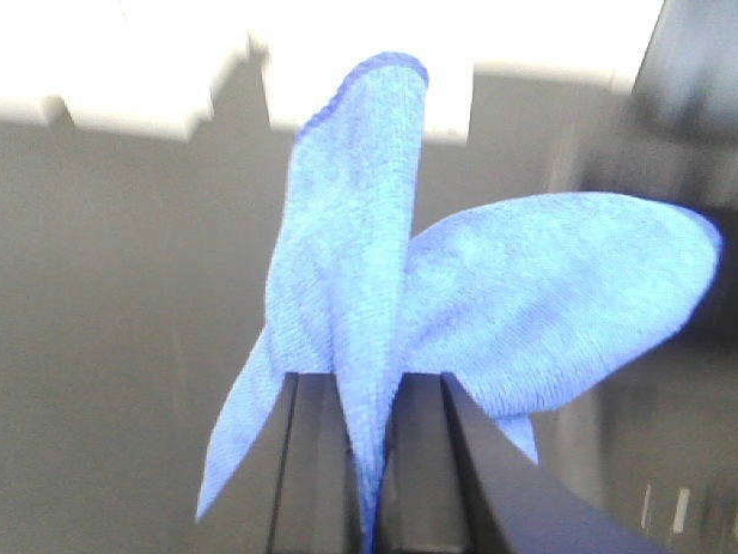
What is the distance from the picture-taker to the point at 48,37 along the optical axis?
587 mm

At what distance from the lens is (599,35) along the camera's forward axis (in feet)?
2.298

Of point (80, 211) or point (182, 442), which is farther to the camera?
point (80, 211)

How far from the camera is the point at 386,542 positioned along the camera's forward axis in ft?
0.271

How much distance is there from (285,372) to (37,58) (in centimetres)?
62.1

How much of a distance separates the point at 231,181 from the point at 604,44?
47.3 cm

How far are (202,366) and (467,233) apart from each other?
329mm

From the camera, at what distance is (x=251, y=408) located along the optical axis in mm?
137

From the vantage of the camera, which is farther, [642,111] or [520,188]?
[642,111]

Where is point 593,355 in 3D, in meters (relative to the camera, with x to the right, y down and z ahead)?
(0.054, 0.019, 0.144)

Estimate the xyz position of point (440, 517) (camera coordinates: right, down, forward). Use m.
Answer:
(0.010, 0.033, 0.082)

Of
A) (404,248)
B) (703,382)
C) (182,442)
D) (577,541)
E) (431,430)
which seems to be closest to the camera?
(577,541)

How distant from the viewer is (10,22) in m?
0.587

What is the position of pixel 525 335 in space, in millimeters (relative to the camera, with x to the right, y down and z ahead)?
(37, 14, 143)

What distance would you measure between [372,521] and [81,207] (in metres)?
0.536

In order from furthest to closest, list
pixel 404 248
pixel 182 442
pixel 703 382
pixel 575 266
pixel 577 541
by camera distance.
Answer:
1. pixel 703 382
2. pixel 182 442
3. pixel 575 266
4. pixel 404 248
5. pixel 577 541

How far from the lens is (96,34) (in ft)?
1.941

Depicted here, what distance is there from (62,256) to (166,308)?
0.374 ft

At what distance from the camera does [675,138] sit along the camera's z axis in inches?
25.71

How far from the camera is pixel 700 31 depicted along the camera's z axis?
2.123 ft

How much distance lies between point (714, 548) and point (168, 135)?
58.1 centimetres

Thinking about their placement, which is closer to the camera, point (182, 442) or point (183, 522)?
point (183, 522)

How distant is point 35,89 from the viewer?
60.8cm
